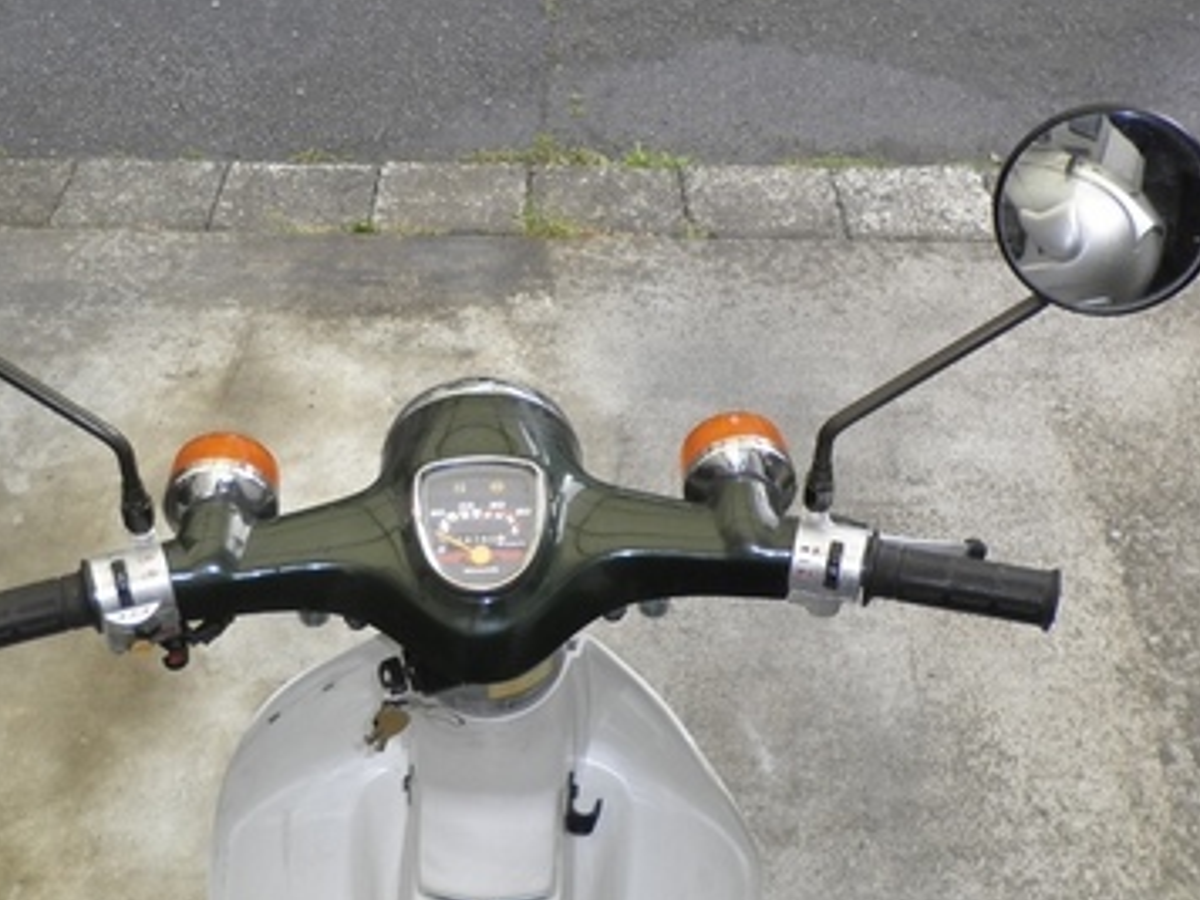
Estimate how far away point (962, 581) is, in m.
0.718
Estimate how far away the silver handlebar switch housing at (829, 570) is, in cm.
74.2
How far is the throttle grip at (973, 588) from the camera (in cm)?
73.6
